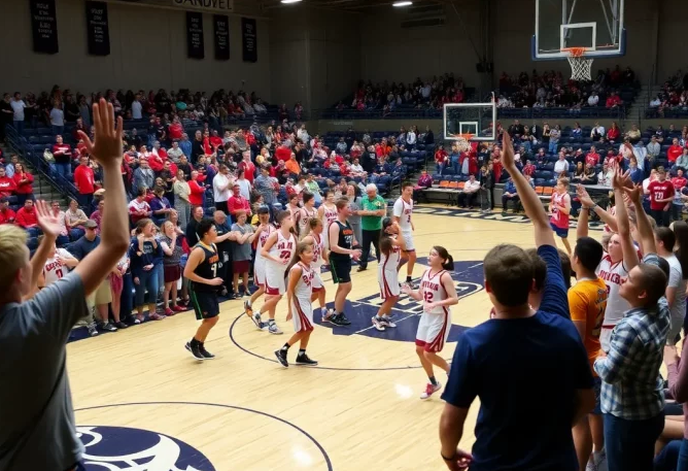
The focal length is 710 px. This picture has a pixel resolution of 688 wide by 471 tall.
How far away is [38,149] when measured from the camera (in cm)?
1866

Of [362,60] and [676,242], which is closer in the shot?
[676,242]

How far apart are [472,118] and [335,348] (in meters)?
16.6

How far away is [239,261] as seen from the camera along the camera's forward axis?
39.5 feet

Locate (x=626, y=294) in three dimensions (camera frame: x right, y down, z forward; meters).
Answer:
(1.52, 0.31, 3.78)

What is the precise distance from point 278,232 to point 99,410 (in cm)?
355

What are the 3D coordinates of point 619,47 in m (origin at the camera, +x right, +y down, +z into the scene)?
(6.17, -4.20, 15.78)

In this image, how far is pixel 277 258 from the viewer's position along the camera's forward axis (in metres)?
9.86

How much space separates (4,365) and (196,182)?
521 inches

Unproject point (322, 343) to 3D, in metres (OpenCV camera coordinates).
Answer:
(-0.28, 1.46, 9.60)

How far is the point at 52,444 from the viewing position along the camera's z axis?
234cm

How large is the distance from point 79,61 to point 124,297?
15953mm

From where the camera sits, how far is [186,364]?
8.91 m

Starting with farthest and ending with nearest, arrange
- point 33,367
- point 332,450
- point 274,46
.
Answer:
point 274,46, point 332,450, point 33,367

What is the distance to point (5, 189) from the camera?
14.7 metres

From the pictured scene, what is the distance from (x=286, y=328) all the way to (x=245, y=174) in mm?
7962

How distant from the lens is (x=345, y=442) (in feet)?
21.3

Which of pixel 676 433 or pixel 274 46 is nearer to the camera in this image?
pixel 676 433

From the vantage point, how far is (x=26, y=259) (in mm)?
2310

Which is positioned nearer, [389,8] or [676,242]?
[676,242]

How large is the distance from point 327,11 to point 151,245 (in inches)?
918

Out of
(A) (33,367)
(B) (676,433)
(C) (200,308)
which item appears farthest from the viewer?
(C) (200,308)

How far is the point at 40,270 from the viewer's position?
3.08 m
